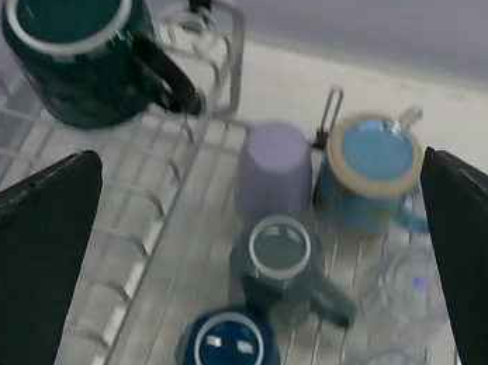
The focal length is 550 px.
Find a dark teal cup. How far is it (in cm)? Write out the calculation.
Location: (78, 31)
Edges: (30, 82), (150, 21)
Size in pixels = √((150 - 30)² + (82 - 21)²) = 135 px
Real size ≈ 7.7 cm
Depth = focal length × real size / size in pixels = 550 × 7.7 / 135 = 31.4 cm
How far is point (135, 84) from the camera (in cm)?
33.4
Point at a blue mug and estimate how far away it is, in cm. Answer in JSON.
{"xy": [228, 354], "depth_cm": 36.7}
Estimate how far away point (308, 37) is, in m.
0.754
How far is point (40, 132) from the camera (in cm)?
64.1
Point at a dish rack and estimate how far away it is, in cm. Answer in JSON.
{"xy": [153, 273], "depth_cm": 55.1}
